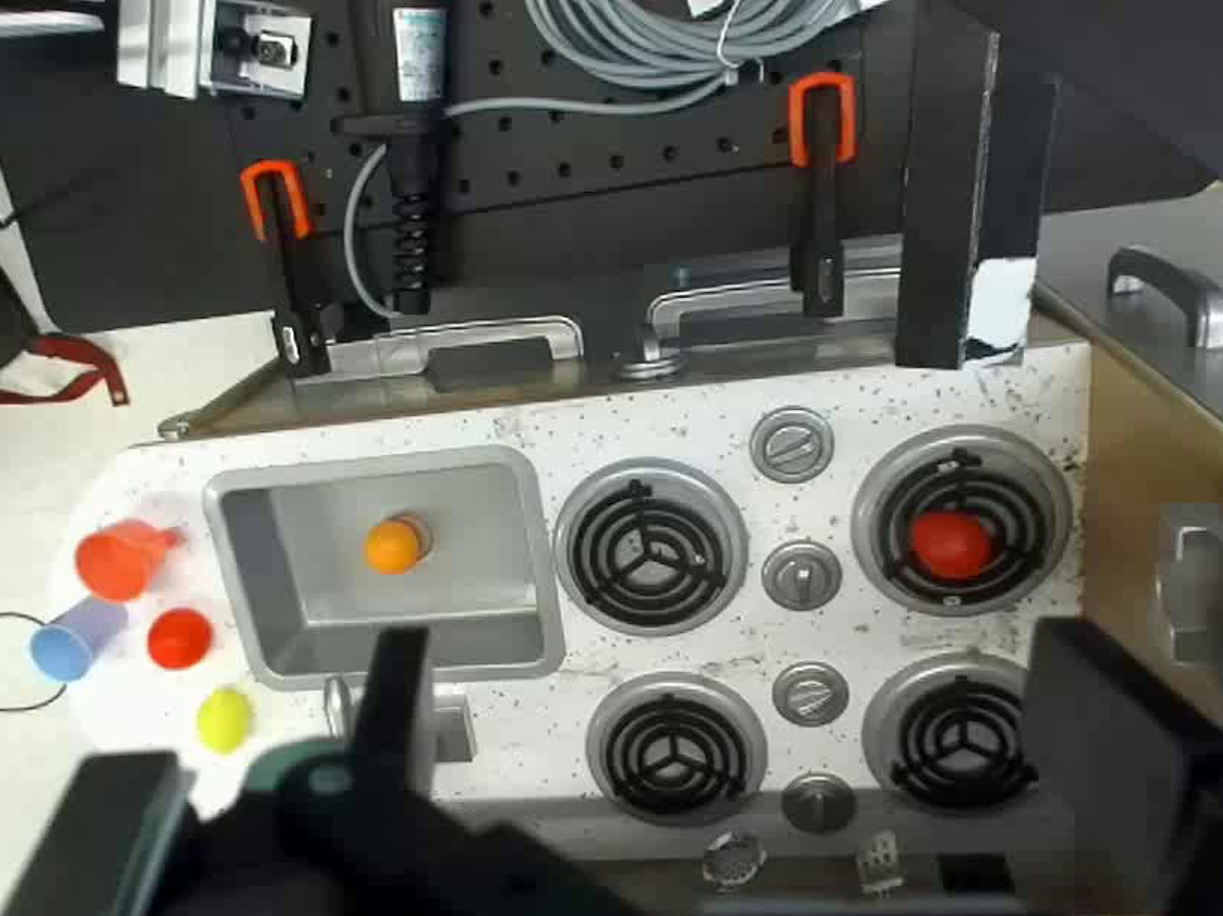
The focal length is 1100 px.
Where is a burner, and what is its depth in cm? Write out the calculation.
Pixel: (963, 476)
Edge pixels: (961, 428), (961, 614)
Size in pixels = 614 - 428 = 186 px
Physical size: about 12.6 cm
Distance = focal length * physical size / size in pixels = 1100 * 12.6 / 186 = 74.5 cm
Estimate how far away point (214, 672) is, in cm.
91.0
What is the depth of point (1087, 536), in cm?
70.1
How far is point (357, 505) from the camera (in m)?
0.888
